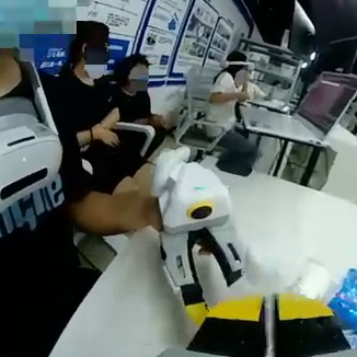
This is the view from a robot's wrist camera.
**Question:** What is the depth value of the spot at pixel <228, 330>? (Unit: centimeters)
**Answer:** 7.2

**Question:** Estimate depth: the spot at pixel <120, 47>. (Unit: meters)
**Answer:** 1.627

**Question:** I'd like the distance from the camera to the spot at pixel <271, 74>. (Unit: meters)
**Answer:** 4.174

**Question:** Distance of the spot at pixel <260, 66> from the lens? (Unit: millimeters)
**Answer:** 4334

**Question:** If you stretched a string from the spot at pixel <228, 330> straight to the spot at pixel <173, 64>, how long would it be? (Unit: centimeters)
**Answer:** 278.2

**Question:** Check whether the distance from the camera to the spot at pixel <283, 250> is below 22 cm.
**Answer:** no

